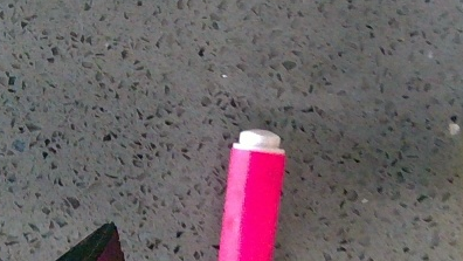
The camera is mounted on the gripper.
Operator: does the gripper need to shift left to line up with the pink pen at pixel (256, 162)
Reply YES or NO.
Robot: YES.
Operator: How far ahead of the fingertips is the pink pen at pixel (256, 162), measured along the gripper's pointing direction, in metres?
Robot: 0.032
